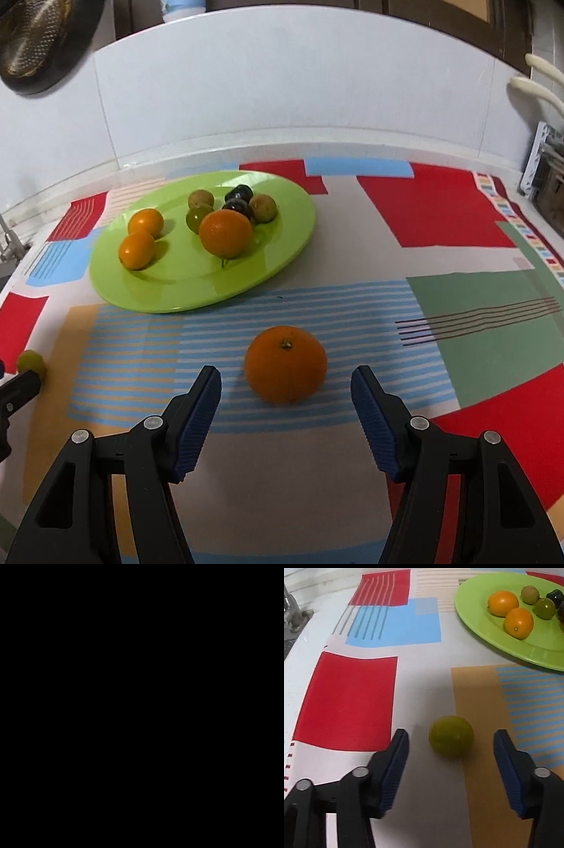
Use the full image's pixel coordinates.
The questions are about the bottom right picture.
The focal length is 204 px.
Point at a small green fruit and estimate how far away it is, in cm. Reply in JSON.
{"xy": [450, 736], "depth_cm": 12.1}
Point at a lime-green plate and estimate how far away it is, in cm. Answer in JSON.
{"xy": [553, 662], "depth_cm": 17.0}
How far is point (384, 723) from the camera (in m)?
0.149
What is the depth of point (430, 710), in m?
0.158
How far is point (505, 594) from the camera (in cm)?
21.7
